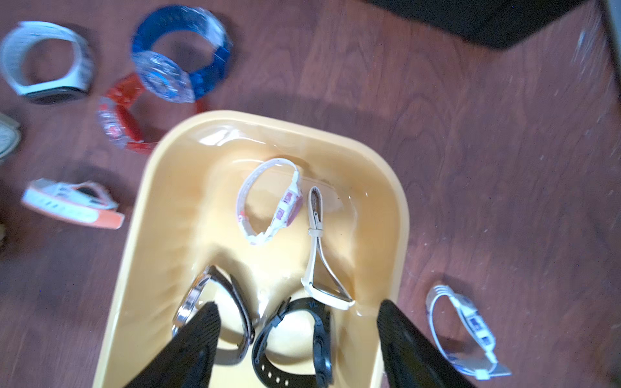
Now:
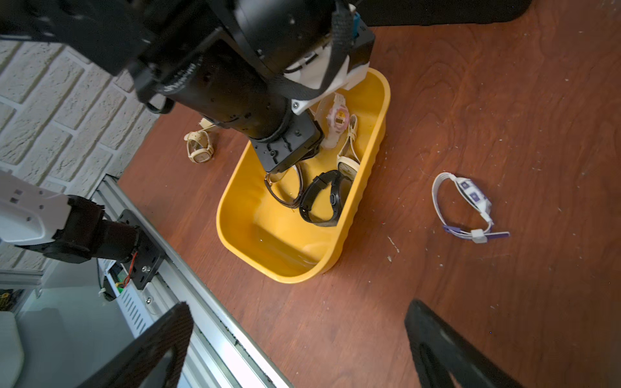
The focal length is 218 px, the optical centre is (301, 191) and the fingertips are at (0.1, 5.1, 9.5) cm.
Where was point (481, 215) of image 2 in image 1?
[486, 354]
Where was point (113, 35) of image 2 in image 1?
out of view
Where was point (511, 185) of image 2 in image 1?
[494, 287]
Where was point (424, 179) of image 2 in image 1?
[412, 284]
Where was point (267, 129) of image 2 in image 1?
out of view
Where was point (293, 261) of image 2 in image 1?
out of view
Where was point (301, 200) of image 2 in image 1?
[254, 352]
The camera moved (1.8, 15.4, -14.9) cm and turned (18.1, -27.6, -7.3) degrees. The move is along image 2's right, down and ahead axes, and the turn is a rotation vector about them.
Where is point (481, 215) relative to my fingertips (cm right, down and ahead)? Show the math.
Same point in image 1: (486, 354)
Lens distortion: small
Corrected for the turn = (486, 354) rotated by (-18.1, 27.6, 7.3) degrees = (1257, 1180)
Parallax in y = 1180 − 215 = 965 px
Pixels from centre = 1180 − 191 = 989 px
Depth = (focal length × move down − pixels from centre × move ahead) ÷ parallax = (218 × 15.4 − 989 × (-14.9)) ÷ 965 = (3357.2 − (-14736.1)) ÷ 965 = 18093.3 ÷ 965 = 18.7 cm
Right of the camera = (x − centre x) × depth ÷ focal length = (481 − 301) × 18.7 ÷ 218 = 15.4 cm
Down from the camera = (y − centre y) × depth ÷ focal length = (215 − 191) × 18.7 ÷ 218 = 2.1 cm
Offset = (right, down, depth) − fingertips = (15.4, 2.1, 18.7) − (0.1, 5.1, 9.5) = (15.3, -3.0, 9.2) cm
Would closing now pinch that exact spot? no
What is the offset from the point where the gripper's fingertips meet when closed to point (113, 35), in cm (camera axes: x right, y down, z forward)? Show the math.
Same point in image 1: out of view, so can't triangulate
Estimated depth ≈ 10.1 cm
Right of the camera ≈ -8.7 cm
Down from the camera ≈ -6.8 cm
Offset = (right, down, depth) − fingertips = (-8.7, -6.8, 10.1) − (0.1, 5.1, 9.5) = (-8.8, -11.9, 0.6) cm
Would closing now pinch that exact spot? no
